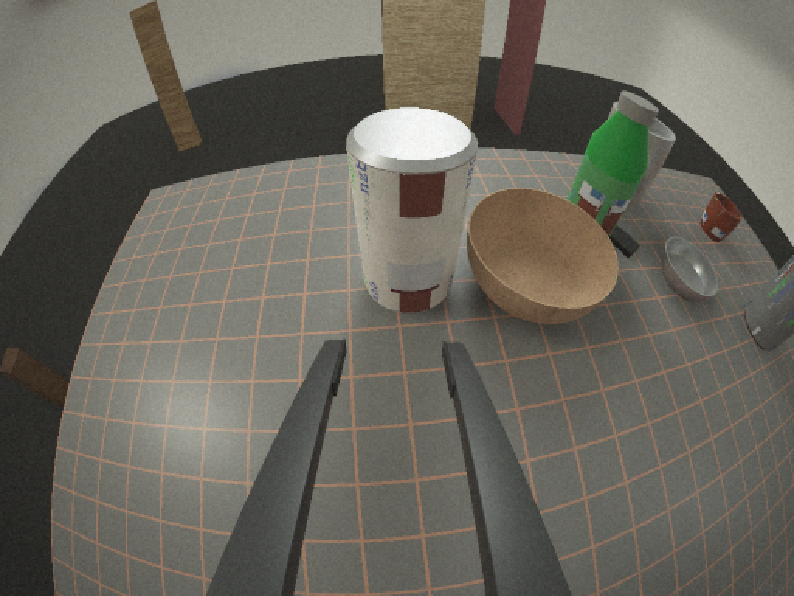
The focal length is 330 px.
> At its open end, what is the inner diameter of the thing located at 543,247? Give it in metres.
0.110
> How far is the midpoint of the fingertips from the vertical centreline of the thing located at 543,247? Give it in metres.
0.140
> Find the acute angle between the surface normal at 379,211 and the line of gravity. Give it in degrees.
90
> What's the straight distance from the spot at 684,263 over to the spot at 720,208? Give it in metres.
0.118
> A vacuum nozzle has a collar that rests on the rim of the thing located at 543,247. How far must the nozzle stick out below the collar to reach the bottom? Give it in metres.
0.043
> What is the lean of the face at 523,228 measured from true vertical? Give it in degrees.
37
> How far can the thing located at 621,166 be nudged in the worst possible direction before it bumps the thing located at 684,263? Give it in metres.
0.065
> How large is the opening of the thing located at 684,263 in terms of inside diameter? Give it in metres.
0.071
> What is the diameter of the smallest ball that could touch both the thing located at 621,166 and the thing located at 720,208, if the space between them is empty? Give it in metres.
0.202
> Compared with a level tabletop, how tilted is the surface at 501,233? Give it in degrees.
50
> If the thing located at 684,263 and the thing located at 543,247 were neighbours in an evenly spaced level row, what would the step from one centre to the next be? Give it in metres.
0.186
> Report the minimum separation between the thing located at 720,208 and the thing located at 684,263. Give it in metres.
0.095
